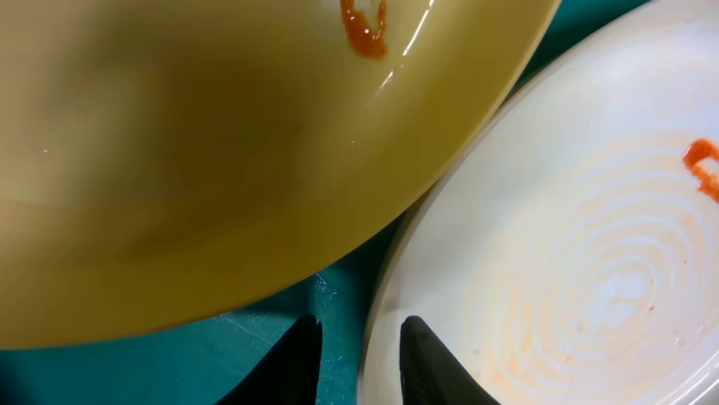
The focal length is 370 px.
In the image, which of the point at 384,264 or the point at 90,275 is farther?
the point at 384,264

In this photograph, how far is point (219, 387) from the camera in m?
0.103

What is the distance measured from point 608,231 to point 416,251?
61mm

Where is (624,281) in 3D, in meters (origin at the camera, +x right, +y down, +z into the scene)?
(0.084, 0.025, 0.115)

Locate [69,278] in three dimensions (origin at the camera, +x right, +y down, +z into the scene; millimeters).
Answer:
(-58, 15, 71)

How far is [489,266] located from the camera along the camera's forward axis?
0.100 metres

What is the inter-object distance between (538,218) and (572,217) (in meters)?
0.011

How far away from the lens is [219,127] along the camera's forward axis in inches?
2.99

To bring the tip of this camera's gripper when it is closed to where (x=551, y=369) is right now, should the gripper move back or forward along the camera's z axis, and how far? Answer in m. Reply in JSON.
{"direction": "forward", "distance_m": 0.027}

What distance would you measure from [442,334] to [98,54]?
0.342ft

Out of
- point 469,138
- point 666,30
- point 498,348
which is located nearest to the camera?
point 469,138

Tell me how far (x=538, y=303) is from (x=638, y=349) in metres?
0.056

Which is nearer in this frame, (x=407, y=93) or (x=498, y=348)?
(x=407, y=93)

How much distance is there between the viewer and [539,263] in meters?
0.104

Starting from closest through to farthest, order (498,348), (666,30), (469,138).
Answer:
(469,138) < (666,30) < (498,348)

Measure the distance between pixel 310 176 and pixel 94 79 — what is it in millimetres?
45

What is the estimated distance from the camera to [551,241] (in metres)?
0.102

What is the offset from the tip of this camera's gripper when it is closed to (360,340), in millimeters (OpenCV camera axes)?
(1, 6, 12)

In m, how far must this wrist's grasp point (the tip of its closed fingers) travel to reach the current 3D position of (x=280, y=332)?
0.022

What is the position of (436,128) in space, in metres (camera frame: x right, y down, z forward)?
(0.014, -0.014, 0.067)

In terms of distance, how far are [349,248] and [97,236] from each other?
0.055 meters

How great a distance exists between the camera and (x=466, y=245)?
0.312ft

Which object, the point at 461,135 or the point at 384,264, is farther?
the point at 384,264

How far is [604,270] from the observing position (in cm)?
11.1

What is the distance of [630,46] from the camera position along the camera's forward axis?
84 mm

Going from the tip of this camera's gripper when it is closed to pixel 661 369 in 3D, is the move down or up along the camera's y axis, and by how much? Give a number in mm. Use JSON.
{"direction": "down", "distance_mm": 30}

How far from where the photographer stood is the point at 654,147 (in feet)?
0.322
